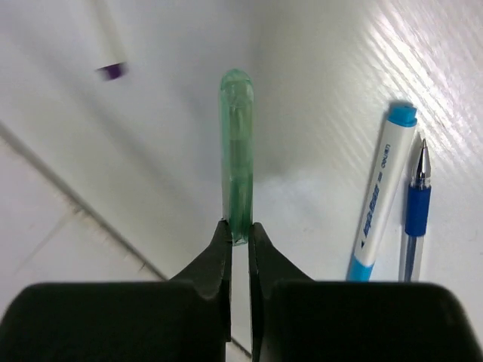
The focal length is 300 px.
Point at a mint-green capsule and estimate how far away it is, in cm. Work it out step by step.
Pixel: (235, 88)
Edge pixels: (236, 69), (236, 243)
Apparent span = 243 - 69 = 174 px
Physical span ≈ 8.6 cm
Distance from the camera = focal length · physical span / apparent span = 300 · 8.6 / 174 = 14.8 cm
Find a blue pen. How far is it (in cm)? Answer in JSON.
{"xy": [419, 186], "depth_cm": 14.9}
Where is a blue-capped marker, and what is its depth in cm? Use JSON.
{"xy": [400, 126], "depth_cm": 13.6}
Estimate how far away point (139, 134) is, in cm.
17.8
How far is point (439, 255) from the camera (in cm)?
17.1
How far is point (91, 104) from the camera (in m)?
0.176
